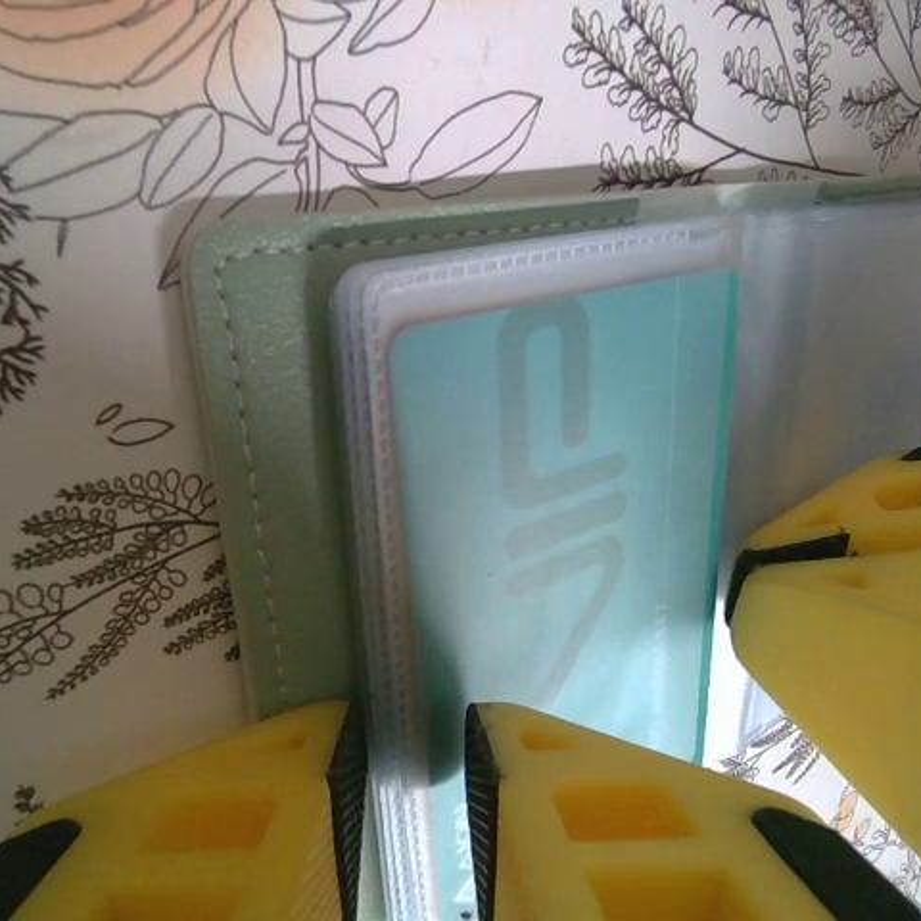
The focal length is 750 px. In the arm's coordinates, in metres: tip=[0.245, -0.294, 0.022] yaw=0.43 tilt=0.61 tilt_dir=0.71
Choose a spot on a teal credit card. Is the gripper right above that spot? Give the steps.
Teal credit card: pixel (549, 499)
Spot straight below the gripper: (414, 733)
Gap right in the picture ≈ 0.021 m
Gap up in the picture ≈ 0.028 m
Picture right, in the arm's axes = (cos(yaw), sin(yaw)) = (cos(0.43), sin(0.43)) = (0.909, 0.417)
Picture up, in the arm's axes = (-sin(yaw), cos(yaw)) = (-0.417, 0.909)
Move = gap right · picture right + gap up · picture up = 0.021 · (0.909, 0.417) + 0.028 · (-0.417, 0.909) = (0.007, 0.034) m
Goal = tip + move = (0.245, -0.294) + (0.007, 0.034) = (0.252, -0.260) m
Distance to move = √(0.007² + 0.034²) = 0.035 m
Lined up (within 0.02 m)? 0.035 ≥ 0.02, so no
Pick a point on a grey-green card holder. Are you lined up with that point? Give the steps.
Grey-green card holder: pixel (263, 442)
Spot straight below the gripper: (414, 733)
Gap right in the picture ≈ -0.015 m
Gap up in the picture ≈ 0.040 m
Picture right, in the arm's axes = (cos(yaw), sin(yaw)) = (cos(0.43), sin(0.43)) = (0.909, 0.417)
Picture up, in the arm's axes = (-sin(yaw), cos(yaw)) = (-0.417, 0.909)
Move = gap right · picture right + gap up · picture up = -0.015 · (0.909, 0.417) + 0.040 · (-0.417, 0.909) = (-0.030, 0.030) m
Goal = tip + move = (0.245, -0.294) + (-0.030, 0.030) = (0.215, -0.264) m
Distance to move = √((-0.030)² + 0.030²) = 0.042 m
Lined up (within 0.02 m)? 0.042 ≥ 0.02, so no
